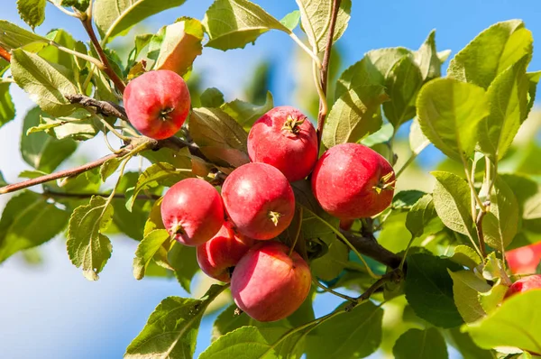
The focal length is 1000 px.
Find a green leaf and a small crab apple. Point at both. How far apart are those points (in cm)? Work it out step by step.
Green leaf: pixel (505, 110), depth ≈ 48.7 cm
Small crab apple: pixel (353, 181), depth ≈ 50.7 cm
Gap across the image ≈ 8.0 cm
Depth gap = 50.7 - 48.7 = 2.0 cm
Distance = √(gap across the image² + depth gap²) = √(8.0² + 2.0²) = 8.2 cm
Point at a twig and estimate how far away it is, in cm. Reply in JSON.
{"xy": [103, 55], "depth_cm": 53.7}
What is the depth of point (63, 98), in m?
0.547
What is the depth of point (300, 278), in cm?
51.4
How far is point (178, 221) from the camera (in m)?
0.499
